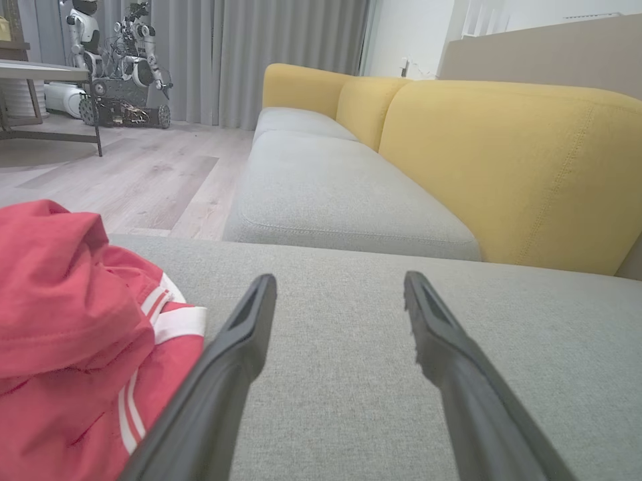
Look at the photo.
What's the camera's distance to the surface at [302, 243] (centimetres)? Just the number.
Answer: 63.1
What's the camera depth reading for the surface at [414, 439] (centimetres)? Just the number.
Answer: 21.8
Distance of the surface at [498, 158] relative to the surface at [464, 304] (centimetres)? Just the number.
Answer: 53.3
